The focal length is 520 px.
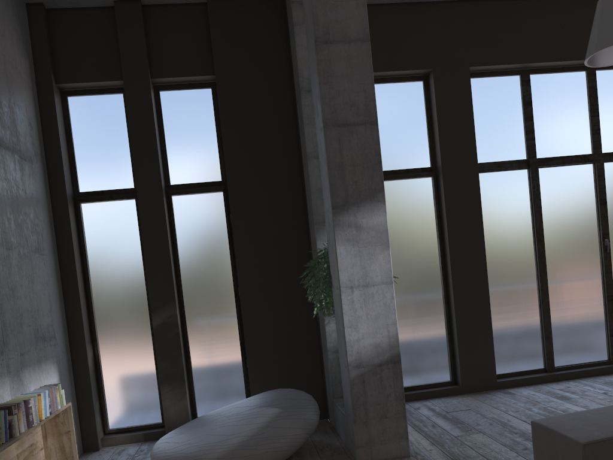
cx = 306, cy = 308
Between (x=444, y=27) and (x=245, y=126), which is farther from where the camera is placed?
(x=444, y=27)

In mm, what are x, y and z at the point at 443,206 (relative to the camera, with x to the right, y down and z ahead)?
(1812, -1347, 6922)

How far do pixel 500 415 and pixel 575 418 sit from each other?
1818mm

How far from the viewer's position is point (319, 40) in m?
4.61

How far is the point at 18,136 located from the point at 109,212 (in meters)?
1.35

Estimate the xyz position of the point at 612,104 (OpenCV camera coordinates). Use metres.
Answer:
(4.28, -2.86, 7.33)

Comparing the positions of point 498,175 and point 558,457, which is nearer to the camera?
point 558,457

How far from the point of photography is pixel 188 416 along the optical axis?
6.26 meters

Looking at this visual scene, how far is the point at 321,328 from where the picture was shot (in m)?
6.19

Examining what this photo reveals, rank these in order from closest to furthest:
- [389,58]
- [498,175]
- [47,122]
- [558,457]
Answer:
[558,457] → [47,122] → [389,58] → [498,175]

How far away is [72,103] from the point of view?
20.6 ft

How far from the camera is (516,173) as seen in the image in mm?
7198

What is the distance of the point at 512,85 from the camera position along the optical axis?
7143 mm

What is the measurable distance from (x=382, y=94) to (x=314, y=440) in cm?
452

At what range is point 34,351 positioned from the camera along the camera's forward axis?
16.5 feet

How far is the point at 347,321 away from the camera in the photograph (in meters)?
4.74

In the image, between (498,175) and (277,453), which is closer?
(277,453)

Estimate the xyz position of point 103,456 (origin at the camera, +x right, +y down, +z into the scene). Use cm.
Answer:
(-227, 165, 588)

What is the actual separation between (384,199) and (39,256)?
11.7 feet

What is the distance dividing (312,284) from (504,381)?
3.36 meters

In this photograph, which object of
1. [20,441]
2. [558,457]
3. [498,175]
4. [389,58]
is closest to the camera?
[558,457]

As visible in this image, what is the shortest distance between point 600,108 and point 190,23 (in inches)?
221

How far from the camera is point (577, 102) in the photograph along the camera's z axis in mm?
7267
